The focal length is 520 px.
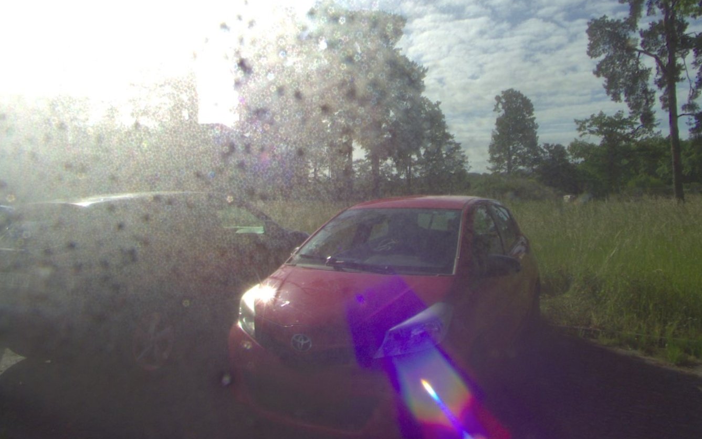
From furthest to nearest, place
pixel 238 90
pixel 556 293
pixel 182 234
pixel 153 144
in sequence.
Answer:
pixel 153 144, pixel 238 90, pixel 556 293, pixel 182 234

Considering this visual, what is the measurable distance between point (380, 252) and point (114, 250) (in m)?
2.51

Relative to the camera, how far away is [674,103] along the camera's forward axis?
38.1 m

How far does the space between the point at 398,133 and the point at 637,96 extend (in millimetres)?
19025

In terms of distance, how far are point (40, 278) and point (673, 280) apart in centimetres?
630

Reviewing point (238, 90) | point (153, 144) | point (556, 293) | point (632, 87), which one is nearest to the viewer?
point (556, 293)

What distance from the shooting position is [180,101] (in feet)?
212

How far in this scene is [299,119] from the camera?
64530 mm

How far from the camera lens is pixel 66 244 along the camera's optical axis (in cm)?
390

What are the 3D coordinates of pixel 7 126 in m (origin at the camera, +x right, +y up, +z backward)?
(-42.41, 11.01, -59.47)

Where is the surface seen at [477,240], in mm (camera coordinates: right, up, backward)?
(914, -145, -3891)

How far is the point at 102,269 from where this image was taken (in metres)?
3.93

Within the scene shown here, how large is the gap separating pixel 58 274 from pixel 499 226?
3.68m

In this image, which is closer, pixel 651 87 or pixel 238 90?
pixel 651 87

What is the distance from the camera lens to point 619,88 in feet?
137

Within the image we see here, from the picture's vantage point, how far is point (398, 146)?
48643 millimetres

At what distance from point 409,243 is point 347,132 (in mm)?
57099

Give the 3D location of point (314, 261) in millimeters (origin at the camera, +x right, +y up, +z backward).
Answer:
(-295, -315, -4091)

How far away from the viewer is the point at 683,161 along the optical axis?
3781 cm

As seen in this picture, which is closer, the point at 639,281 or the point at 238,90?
the point at 639,281

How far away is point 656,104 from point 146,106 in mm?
59614

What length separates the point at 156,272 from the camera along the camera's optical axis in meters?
4.19

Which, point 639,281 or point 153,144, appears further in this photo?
point 153,144
